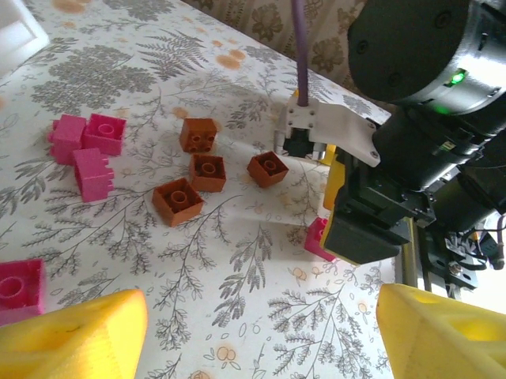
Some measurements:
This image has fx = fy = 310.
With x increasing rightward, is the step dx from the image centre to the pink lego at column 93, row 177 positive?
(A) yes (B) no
B

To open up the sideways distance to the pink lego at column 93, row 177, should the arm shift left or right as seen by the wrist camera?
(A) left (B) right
B

